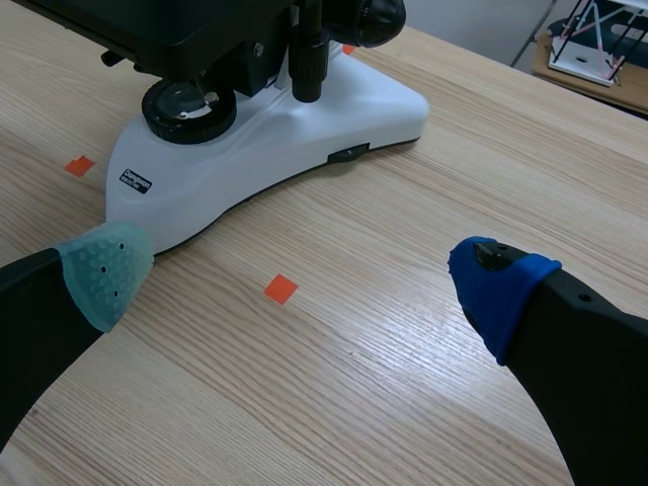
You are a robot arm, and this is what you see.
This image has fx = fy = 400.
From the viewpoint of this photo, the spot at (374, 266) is 32 cm away.
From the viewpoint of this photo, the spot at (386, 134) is 36 cm away.
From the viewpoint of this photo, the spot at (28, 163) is 34 cm away.
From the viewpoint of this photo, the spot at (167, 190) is 27 cm away.
